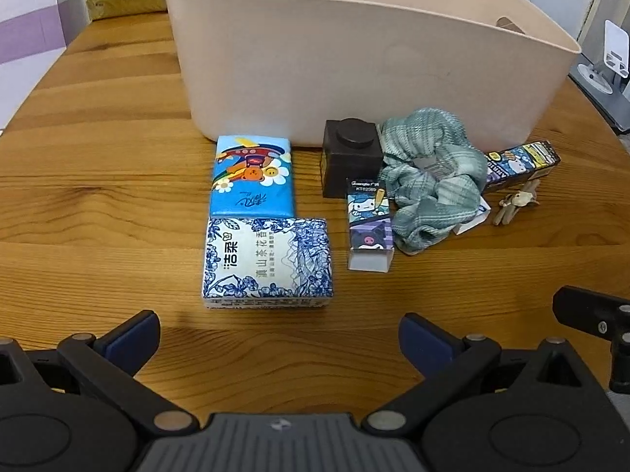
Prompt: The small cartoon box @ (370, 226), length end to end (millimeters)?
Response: About 53 mm

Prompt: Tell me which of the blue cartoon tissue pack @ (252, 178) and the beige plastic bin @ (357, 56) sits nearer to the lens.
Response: The beige plastic bin

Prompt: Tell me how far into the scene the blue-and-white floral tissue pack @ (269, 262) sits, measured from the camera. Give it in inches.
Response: About 7.0 in

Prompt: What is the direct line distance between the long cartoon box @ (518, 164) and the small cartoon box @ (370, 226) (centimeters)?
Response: About 14.5 cm

